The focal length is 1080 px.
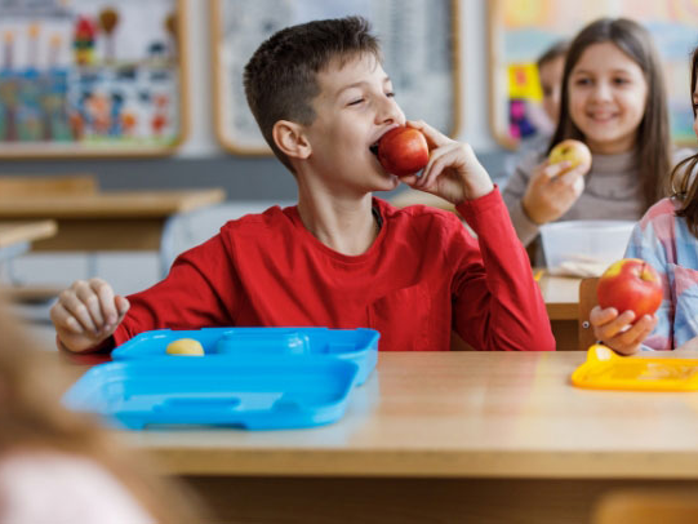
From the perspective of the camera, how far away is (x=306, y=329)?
149cm

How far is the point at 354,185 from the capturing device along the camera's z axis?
6.09 feet

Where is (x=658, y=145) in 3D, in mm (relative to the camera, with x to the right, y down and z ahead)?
(883, -334, 3032)

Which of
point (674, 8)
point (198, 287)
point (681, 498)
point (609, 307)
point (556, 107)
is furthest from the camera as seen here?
point (674, 8)

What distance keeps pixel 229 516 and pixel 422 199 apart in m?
2.96

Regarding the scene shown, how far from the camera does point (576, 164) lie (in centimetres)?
255

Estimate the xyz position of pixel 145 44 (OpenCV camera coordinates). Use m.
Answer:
(-0.99, -1.07, 5.39)

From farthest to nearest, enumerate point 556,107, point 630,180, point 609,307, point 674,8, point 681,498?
1. point 674,8
2. point 556,107
3. point 630,180
4. point 609,307
5. point 681,498

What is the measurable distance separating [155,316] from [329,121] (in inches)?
18.1

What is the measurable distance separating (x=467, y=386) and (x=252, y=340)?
0.33 m

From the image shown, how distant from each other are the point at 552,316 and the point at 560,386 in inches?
30.9

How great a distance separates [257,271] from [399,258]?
23cm

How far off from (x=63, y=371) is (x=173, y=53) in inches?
163

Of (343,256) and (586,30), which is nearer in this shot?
(343,256)

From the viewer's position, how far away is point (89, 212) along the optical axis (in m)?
4.46

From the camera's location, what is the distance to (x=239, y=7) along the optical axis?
5.25 metres

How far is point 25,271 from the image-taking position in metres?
5.80

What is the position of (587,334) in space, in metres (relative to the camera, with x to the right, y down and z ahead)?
(0.37, 0.11, 1.68)

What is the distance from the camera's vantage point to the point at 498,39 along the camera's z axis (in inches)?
196

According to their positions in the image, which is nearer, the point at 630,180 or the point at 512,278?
the point at 512,278

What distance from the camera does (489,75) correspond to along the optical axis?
5024 mm

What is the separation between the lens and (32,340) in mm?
773
